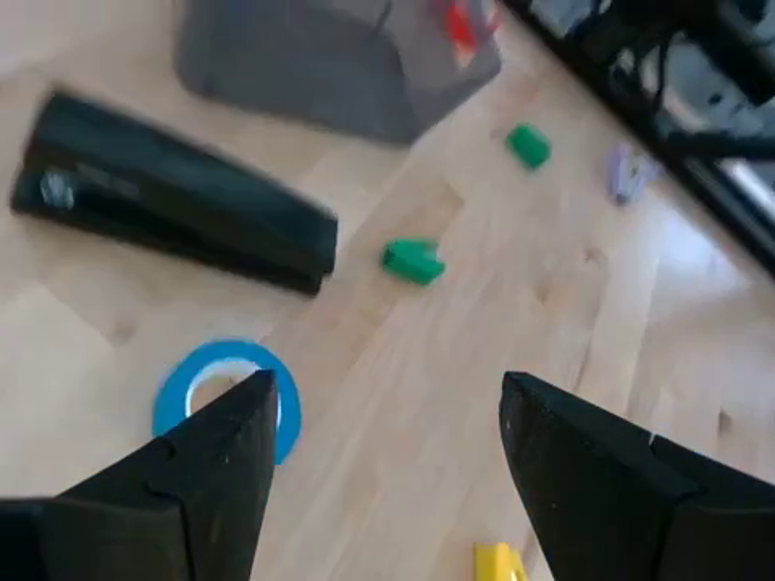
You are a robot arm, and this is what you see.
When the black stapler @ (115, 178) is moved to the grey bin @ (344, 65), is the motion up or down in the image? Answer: Up
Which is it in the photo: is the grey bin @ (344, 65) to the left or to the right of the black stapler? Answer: Right
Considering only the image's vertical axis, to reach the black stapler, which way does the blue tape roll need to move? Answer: Up
